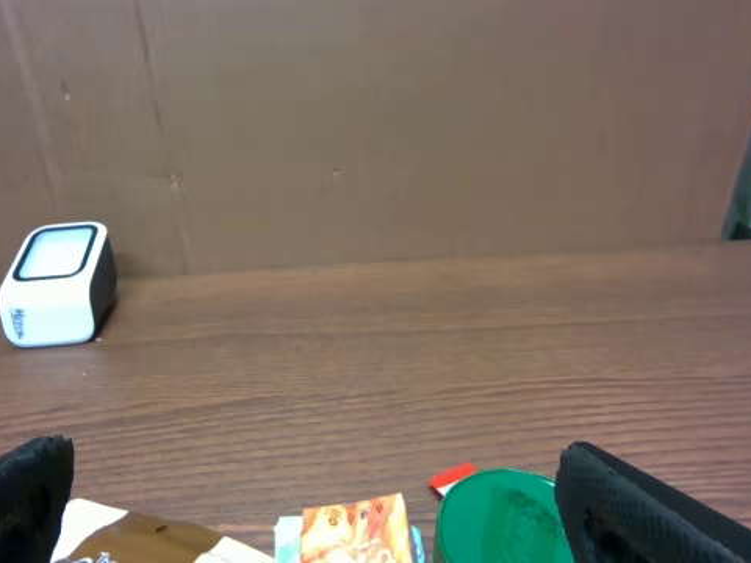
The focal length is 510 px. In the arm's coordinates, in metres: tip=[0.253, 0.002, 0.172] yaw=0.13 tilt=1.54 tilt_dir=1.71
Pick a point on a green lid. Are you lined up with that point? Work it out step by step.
Green lid: at (499, 521)
Going straight down, the gripper lands: below the picture
Error right in the picture ~ 0.064 m
Error up in the picture ~ 0.064 m
Picture right, in the arm's axes = (cos(yaw), sin(yaw)) = (cos(0.13), sin(0.13)) = (0.992, 0.130)
Picture up, in the arm's axes = (-sin(yaw), cos(yaw)) = (-0.130, 0.992)
Move = error right * picture right + error up * picture up = 0.064 * (0.992, 0.130) + 0.064 * (-0.130, 0.992) = (0.055, 0.072) m
Target = tip + move = (0.253, 0.002) + (0.055, 0.072) = (0.308, 0.074) m
Length of the move = sqrt(0.055**2 + 0.072**2) = 0.091 m
Lined up (within 0.02 m)? 0.091 >= 0.02, so no
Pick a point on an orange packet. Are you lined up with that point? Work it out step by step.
Orange packet: at (357, 532)
Going straight down, the gripper lands: below the picture
Error right in the picture ~ 0.009 m
Error up in the picture ~ 0.086 m
Picture right, in the arm's axes = (cos(yaw), sin(yaw)) = (cos(0.13), sin(0.13)) = (0.992, 0.130)
Picture up, in the arm's axes = (-sin(yaw), cos(yaw)) = (-0.130, 0.992)
Move = error right * picture right + error up * picture up = 0.009 * (0.992, 0.130) + 0.086 * (-0.130, 0.992) = (-0.002, 0.086) m
Target = tip + move = (0.253, 0.002) + (-0.002, 0.086) = (0.251, 0.088) m
Length of the move = sqrt((-0.002)**2 + 0.086**2) = 0.086 m
Lined up (within 0.02 m)? 0.086 >= 0.02, so no
